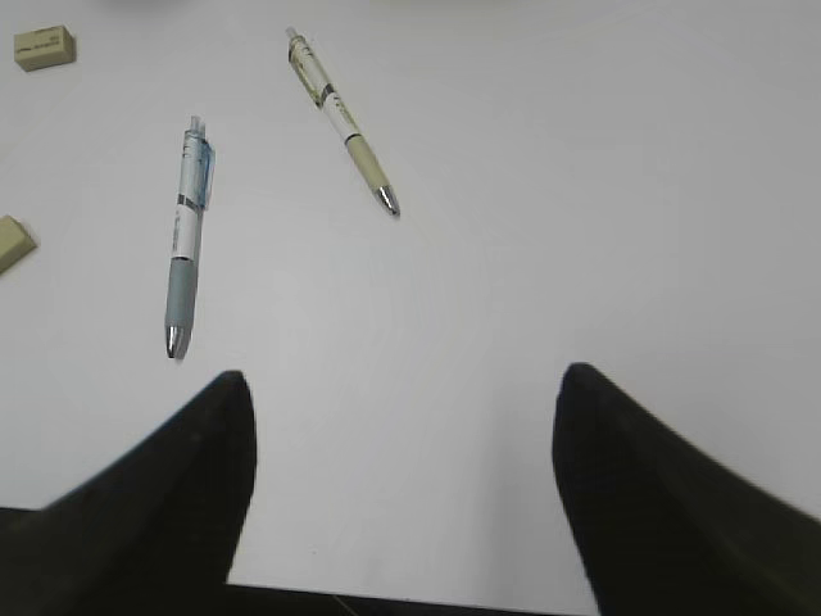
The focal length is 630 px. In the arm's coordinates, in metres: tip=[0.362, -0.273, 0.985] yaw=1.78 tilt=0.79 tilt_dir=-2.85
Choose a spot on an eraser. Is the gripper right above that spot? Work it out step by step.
Eraser: pixel (44, 48)
Where the gripper would land: (434, 481)
Error right in the image ~ -0.234 m
Error up in the image ~ 0.258 m
Image right, in the arm's axes = (cos(yaw), sin(yaw)) = (cos(1.78), sin(1.78)) = (-0.208, 0.978)
Image up, in the arm's axes = (-sin(yaw), cos(yaw)) = (-0.978, -0.208)
Move = error right * image right + error up * image up = -0.234 * (-0.208, 0.978) + 0.258 * (-0.978, -0.208) = (-0.204, -0.283) m
New position = tip + move = (0.362, -0.273) + (-0.204, -0.283) = (0.158, -0.556) m
Distance to move = sqrt((-0.204)**2 + (-0.283)**2) = 0.349 m
Lined up (within 0.02 m)? 0.349 >= 0.02, so no
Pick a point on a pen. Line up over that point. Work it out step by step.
Pen: pixel (303, 60)
Where the gripper would land: (434, 481)
Error right in the image ~ -0.074 m
Error up in the image ~ 0.247 m
Image right, in the arm's axes = (cos(yaw), sin(yaw)) = (cos(1.78), sin(1.78)) = (-0.208, 0.978)
Image up, in the arm's axes = (-sin(yaw), cos(yaw)) = (-0.978, -0.208)
Move = error right * image right + error up * image up = -0.074 * (-0.208, 0.978) + 0.247 * (-0.978, -0.208) = (-0.226, -0.124) m
New position = tip + move = (0.362, -0.273) + (-0.226, -0.124) = (0.136, -0.397) m
Distance to move = sqrt((-0.226)**2 + (-0.124)**2) = 0.258 m
Lined up to begin with (within 0.02 m)? 0.258 >= 0.02, so no
